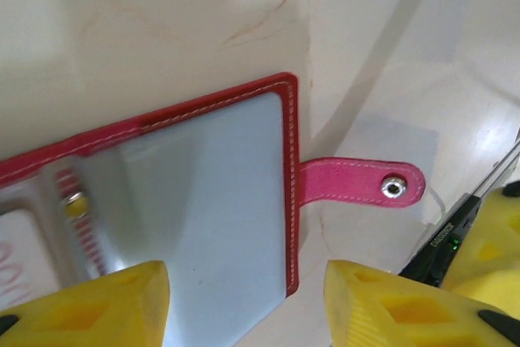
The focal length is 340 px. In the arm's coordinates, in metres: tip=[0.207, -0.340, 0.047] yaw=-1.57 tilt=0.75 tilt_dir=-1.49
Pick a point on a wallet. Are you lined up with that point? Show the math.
Wallet: at (198, 184)
Spot straight below the gripper: (200, 242)
Error right in the picture ≈ 0.001 m
Error up in the picture ≈ 0.020 m
Picture right, in the arm's axes = (cos(yaw), sin(yaw)) = (cos(-1.57), sin(-1.57)) = (0.001, -1.000)
Picture up, in the arm's axes = (-sin(yaw), cos(yaw)) = (1.000, 0.001)
Move = error right · picture right + error up · picture up = 0.001 · (0.001, -1.000) + 0.020 · (1.000, 0.001) = (0.020, -0.001) m
Goal = tip + move = (0.207, -0.340) + (0.020, -0.001) = (0.227, -0.341) m
Distance to move = √(0.020² + (-0.001)²) = 0.02002 m
Lined up (within 0.02 m)? 0.02002 ≥ 0.02, so no
